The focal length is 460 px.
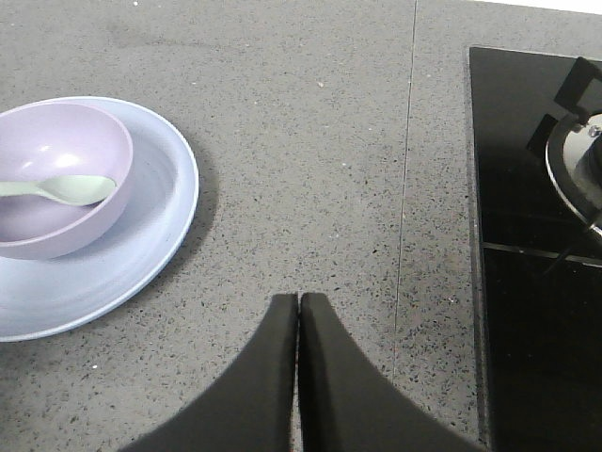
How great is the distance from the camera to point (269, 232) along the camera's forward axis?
36.4cm

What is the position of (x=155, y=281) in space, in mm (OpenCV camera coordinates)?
(-105, 51, 338)

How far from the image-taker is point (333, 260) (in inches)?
13.73

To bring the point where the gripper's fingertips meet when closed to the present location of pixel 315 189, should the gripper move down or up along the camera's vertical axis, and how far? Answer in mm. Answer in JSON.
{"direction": "up", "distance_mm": 47}

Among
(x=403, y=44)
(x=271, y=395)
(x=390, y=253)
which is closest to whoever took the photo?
(x=271, y=395)

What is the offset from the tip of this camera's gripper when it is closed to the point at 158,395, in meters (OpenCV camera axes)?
(-0.088, 0.084, 0.169)

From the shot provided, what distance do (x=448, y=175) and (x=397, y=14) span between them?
0.250 metres

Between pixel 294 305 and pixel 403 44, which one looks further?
pixel 403 44

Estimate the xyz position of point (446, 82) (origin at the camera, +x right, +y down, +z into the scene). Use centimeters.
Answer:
(14.7, -13.0, 47.8)

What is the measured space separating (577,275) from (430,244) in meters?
0.104

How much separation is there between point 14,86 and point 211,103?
0.676 feet

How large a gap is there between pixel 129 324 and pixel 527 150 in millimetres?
358

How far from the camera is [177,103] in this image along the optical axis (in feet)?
1.502

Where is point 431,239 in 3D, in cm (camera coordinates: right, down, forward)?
(10.0, 2.2, 36.0)

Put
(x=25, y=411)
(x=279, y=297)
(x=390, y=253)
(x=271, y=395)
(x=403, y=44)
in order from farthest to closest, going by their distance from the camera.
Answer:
(x=403, y=44) → (x=390, y=253) → (x=25, y=411) → (x=279, y=297) → (x=271, y=395)

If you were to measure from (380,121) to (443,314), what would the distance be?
0.641 ft

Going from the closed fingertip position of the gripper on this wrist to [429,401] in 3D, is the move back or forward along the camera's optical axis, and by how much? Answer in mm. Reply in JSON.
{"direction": "forward", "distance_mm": 168}

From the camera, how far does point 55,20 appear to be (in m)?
0.555

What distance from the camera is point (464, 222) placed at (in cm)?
37.1

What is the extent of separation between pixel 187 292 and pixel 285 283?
0.229 ft

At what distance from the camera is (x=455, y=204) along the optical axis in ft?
1.253

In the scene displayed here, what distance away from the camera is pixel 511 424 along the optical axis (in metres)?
0.278

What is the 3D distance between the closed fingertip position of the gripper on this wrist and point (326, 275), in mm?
222

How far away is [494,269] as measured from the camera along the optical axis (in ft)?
1.129

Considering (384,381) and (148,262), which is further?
(148,262)

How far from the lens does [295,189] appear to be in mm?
390

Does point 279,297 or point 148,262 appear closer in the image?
point 279,297
